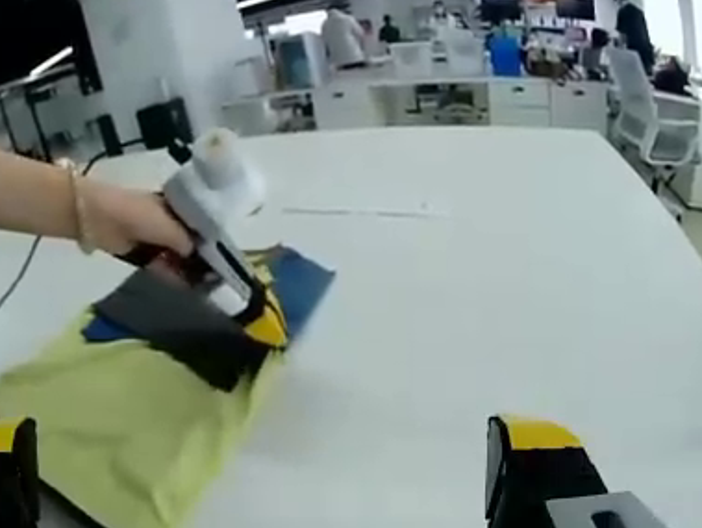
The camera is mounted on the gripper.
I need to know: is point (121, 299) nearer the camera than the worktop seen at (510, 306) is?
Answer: No.
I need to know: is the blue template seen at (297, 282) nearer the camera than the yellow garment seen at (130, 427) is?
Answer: No.
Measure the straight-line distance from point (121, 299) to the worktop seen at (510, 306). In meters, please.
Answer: My estimate is 0.513 meters.
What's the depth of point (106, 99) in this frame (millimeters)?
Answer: Estimated at 2905 millimeters.
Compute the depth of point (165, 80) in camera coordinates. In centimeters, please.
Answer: Point (165, 80) sits about 265.5 centimeters away.
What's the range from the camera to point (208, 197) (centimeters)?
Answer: It's 28.6 centimeters away.
